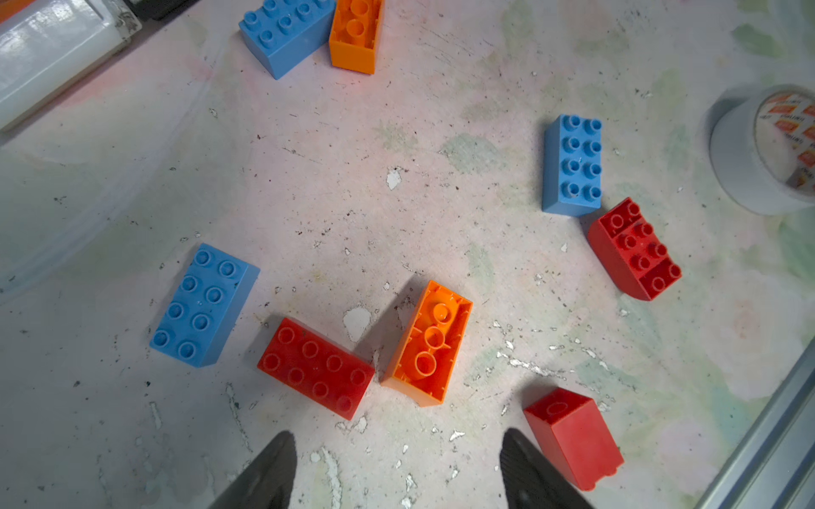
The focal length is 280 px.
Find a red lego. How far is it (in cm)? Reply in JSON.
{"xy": [315, 367], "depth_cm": 16.9}
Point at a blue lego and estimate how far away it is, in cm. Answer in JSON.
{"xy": [202, 304], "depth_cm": 16.9}
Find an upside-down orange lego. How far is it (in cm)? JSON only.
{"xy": [427, 344], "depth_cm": 16.8}
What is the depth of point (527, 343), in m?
0.203
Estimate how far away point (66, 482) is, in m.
0.166
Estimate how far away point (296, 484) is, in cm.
17.7
